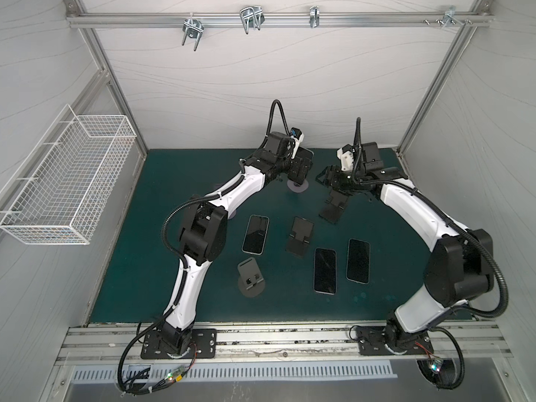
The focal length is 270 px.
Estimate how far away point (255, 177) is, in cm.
68.6
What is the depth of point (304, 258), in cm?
91.6
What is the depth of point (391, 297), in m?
0.836
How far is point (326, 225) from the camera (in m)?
1.004
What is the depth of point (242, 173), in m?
0.695
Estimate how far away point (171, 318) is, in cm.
63.6
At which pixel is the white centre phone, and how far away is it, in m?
(248, 245), 0.934 m
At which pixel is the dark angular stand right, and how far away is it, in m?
(332, 211), 1.020 m
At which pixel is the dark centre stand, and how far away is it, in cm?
(299, 238), 91.5 cm
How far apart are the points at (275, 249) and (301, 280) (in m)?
0.130
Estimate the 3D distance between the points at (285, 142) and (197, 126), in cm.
52.0
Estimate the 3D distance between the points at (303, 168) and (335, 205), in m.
0.230
